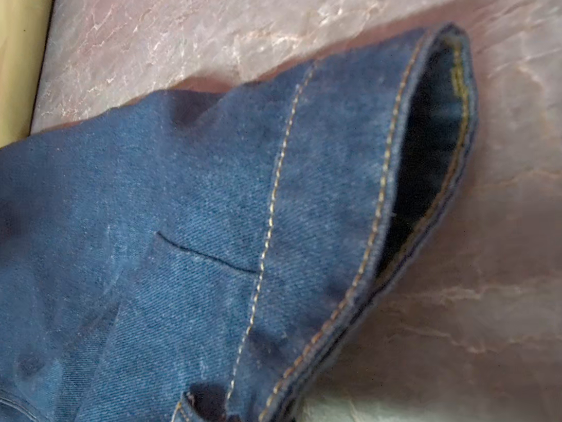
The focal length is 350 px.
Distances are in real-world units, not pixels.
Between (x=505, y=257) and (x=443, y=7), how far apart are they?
88 millimetres

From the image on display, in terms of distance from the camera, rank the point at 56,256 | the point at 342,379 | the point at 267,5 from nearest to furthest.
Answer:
the point at 342,379 < the point at 267,5 < the point at 56,256

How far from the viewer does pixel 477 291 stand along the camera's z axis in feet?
0.386

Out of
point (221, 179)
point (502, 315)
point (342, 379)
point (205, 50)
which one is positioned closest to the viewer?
point (502, 315)

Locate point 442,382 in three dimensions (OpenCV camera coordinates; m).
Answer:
(0.054, 0.055, 0.118)

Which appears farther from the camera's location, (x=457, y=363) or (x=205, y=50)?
(x=205, y=50)

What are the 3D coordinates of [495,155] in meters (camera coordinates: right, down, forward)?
(0.070, -0.016, 0.122)

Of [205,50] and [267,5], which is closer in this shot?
[267,5]

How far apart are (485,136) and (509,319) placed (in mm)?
56

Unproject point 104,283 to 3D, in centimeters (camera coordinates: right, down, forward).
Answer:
(-11.9, 4.6, 22.0)

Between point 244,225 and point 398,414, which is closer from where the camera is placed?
point 398,414

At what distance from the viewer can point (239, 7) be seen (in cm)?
20.7

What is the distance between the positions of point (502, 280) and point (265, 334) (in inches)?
3.10

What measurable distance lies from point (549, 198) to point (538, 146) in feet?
0.051

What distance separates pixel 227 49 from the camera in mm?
206

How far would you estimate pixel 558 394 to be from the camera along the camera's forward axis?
10.2 cm

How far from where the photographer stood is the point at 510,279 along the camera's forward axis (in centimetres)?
11.4

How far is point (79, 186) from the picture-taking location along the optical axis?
27.4cm

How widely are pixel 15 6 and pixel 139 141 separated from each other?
0.929 feet

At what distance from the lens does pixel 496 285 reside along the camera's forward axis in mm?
115

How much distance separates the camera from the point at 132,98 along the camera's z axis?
0.257 m

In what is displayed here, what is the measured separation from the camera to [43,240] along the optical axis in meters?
0.296

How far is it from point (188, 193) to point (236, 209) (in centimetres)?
4.2
